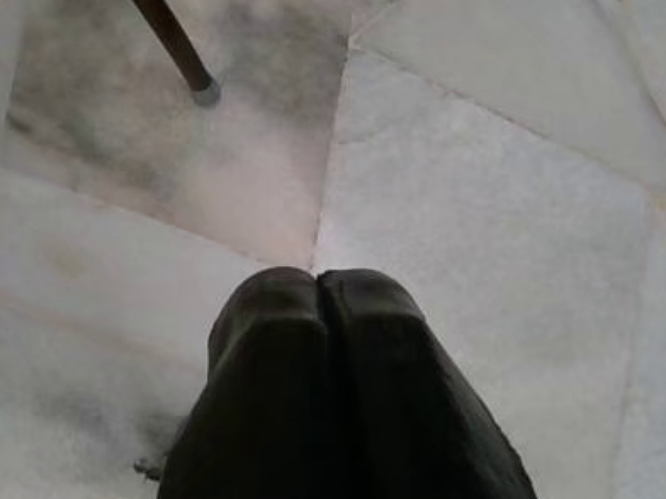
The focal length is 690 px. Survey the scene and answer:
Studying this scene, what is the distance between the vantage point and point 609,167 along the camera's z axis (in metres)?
0.692

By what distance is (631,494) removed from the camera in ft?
2.236

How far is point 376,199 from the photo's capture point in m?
0.659

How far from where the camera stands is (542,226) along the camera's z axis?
680 mm

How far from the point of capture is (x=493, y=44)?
681 millimetres

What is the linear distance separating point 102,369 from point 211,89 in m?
0.281

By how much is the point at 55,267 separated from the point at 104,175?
0.097 m

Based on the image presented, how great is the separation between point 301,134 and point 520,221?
0.744ft

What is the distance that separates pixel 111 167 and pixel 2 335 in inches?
7.27

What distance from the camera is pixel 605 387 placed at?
0.682 meters

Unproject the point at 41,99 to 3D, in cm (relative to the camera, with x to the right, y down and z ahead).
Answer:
(-27.4, -14.1, 62.6)

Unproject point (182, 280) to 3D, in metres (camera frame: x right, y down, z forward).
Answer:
(-0.141, 0.029, 0.634)

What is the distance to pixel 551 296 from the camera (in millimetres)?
679

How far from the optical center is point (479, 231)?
2.202 ft

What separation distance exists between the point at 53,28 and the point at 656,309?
63.9 centimetres

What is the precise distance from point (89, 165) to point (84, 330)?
0.504 ft

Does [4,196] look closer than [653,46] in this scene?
Yes

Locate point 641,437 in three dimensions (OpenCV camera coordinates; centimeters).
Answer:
(29.5, 18.1, 68.5)

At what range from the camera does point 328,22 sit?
2.167ft
